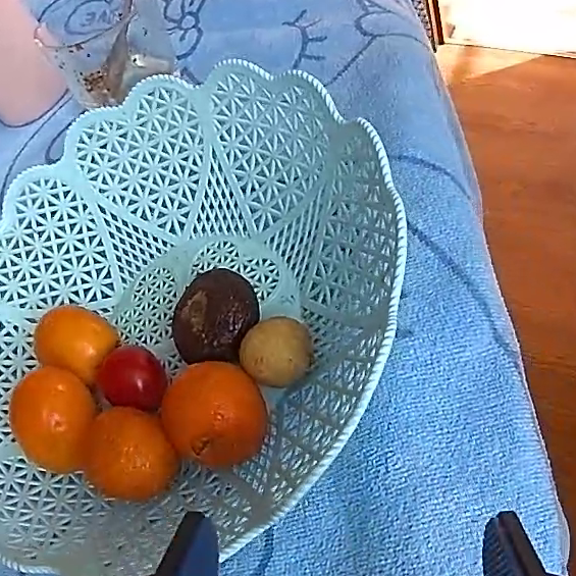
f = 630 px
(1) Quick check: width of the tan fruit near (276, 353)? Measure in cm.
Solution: 2.6 cm
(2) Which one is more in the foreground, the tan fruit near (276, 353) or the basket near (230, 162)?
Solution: the tan fruit
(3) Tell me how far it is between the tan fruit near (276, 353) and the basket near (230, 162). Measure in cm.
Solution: 10.0 cm
